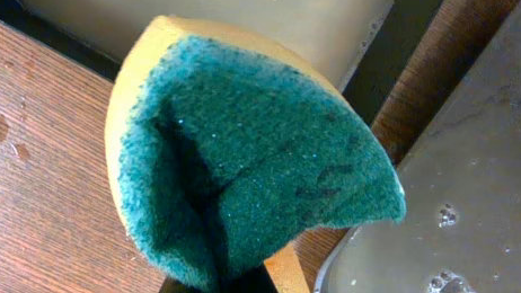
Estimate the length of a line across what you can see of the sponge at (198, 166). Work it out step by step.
Actual span ~ 4.7 cm
Edges: (119, 214), (332, 86)
Apparent span = sqrt((332 - 119)**2 + (214 - 86)**2) = 249 px
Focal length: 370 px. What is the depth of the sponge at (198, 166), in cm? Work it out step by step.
Depth = focal length * actual span / apparent span = 370 * 4.7 / 249 = 7.0 cm
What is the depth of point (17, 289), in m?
0.201
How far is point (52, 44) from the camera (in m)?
0.158
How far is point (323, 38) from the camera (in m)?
0.195
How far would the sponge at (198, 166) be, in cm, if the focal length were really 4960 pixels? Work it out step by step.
Depth = focal length * actual span / apparent span = 4960 * 4.7 / 249 = 93.6 cm
